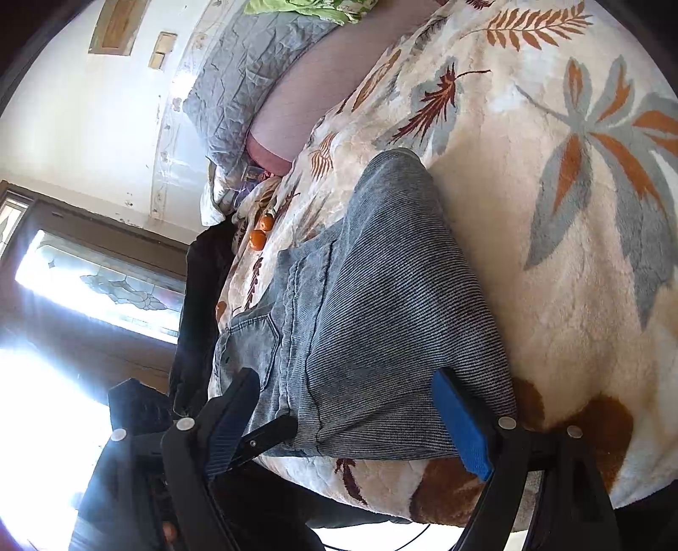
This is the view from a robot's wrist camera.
The real-world distance between the spot at pixel (297,334) and the leaf-patterned blanket at pixel (551,211) is approximately 20 cm.
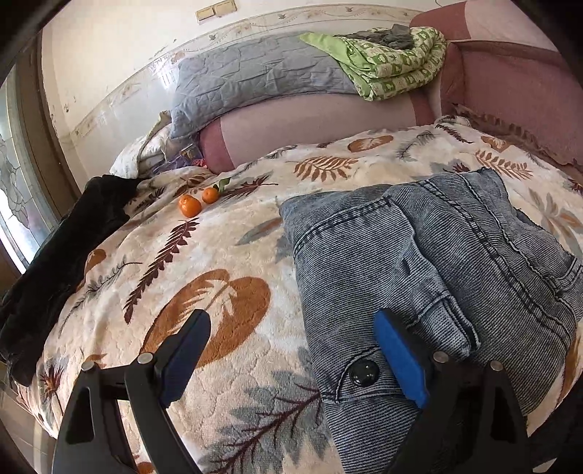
The real-world distance between the spot at pixel (215,113) and the spot at pixel (327,207) is approximately 62 cm.
